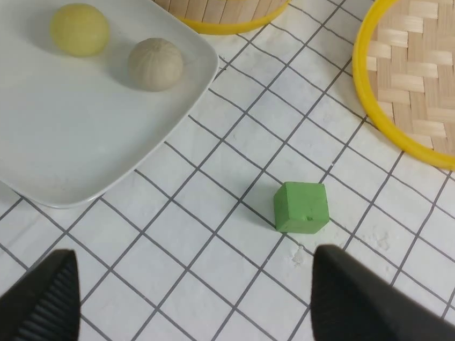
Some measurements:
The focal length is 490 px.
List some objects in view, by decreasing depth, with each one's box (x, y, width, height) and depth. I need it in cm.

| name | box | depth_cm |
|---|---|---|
| yellow-green ball | [50, 4, 59, 53] | 44.3 |
| beige ball | [128, 38, 56, 53] | 43.7 |
| green cube | [274, 182, 55, 52] | 39.1 |

